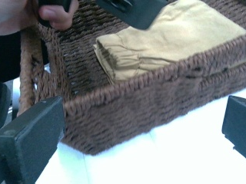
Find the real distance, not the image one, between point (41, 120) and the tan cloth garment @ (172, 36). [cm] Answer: 26.2 centimeters.
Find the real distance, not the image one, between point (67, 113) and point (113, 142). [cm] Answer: 10.1 centimeters.
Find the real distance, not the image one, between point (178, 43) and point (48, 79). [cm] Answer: 20.3 centimeters.
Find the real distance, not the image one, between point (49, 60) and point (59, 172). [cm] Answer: 14.9 centimeters.
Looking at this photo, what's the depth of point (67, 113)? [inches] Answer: 5.0 inches.
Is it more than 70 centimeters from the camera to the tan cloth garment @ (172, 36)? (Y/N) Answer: N.
